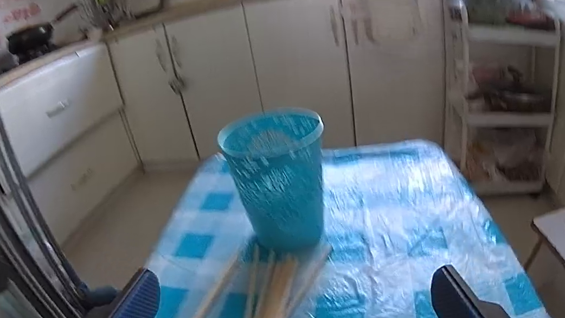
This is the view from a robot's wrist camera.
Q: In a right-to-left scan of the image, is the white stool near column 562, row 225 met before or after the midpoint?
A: before
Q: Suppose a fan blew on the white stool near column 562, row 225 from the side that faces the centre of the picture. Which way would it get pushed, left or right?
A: right
